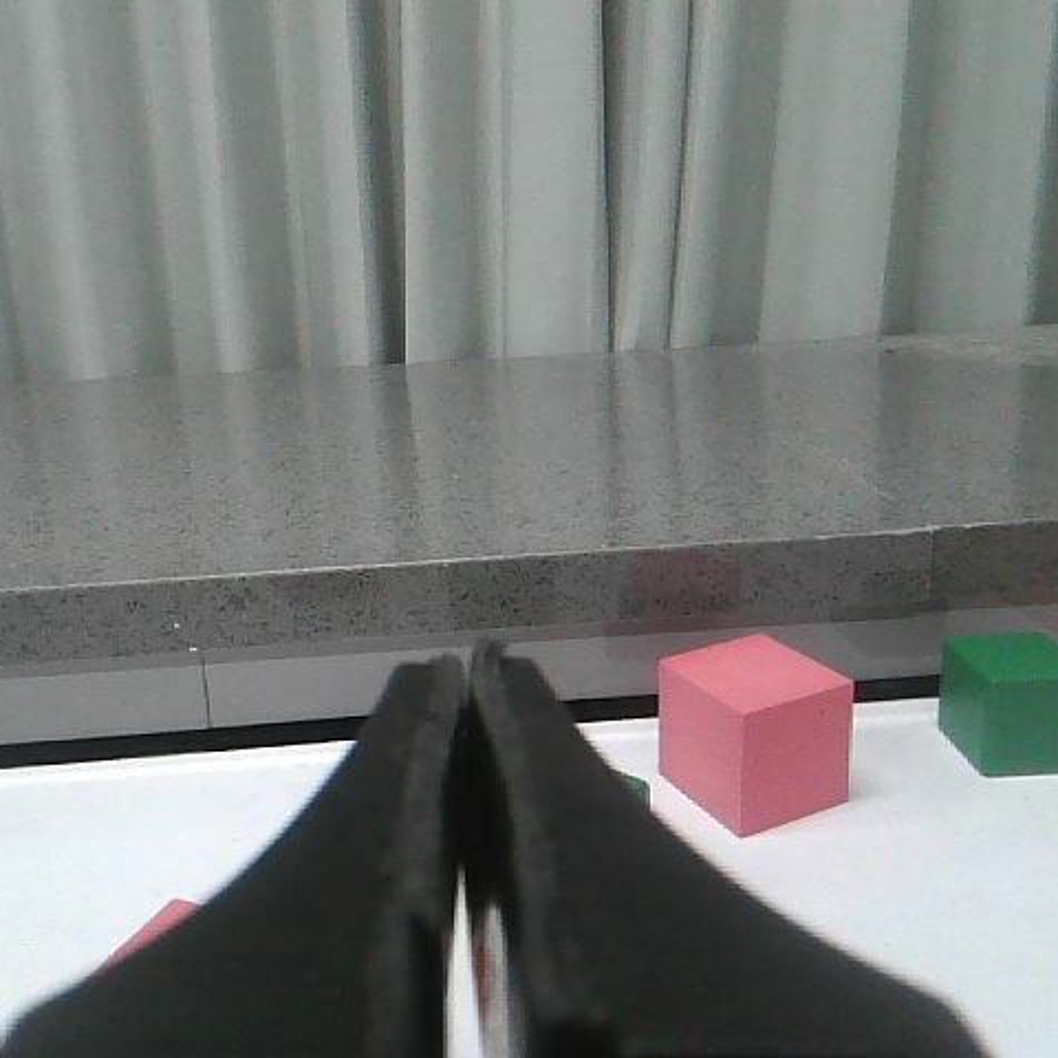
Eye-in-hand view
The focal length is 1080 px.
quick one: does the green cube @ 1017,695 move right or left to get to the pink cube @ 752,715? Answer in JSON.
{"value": "left"}
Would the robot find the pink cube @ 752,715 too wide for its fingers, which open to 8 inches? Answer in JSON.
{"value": false}
